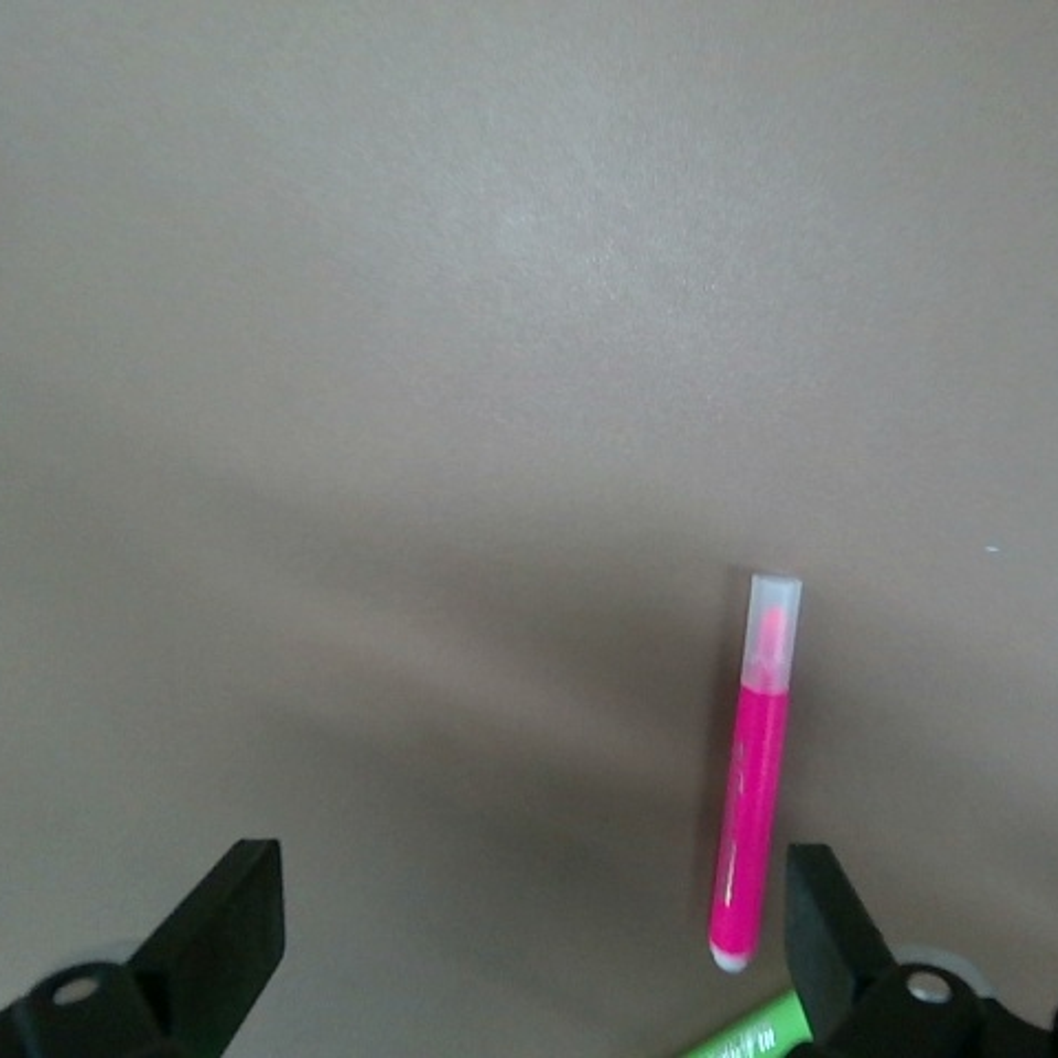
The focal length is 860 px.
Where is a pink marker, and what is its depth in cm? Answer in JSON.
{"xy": [757, 743], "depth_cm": 26.7}
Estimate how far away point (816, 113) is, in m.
0.24
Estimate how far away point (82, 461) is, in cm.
27.4
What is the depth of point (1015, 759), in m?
0.27
